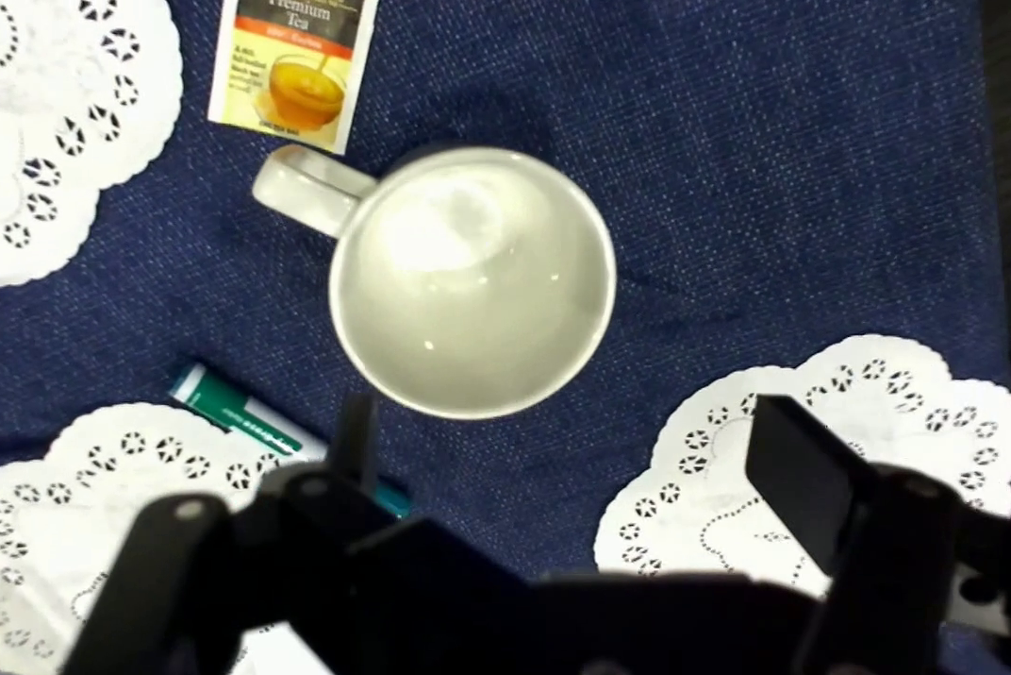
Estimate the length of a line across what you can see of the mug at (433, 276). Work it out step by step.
Physical span ≈ 9.3 cm
Edge pixels: (433, 414), (434, 148)
Apparent span = √((434 - 433)² + (414 - 148)²) = 266 px
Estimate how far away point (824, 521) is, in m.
0.130
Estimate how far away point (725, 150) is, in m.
0.309
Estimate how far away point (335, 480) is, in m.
0.119
